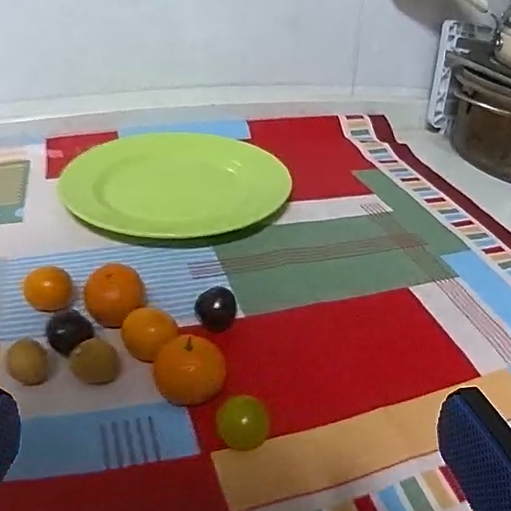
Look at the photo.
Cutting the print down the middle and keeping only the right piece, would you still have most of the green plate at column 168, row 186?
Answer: no
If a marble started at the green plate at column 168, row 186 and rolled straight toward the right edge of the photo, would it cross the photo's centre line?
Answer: yes
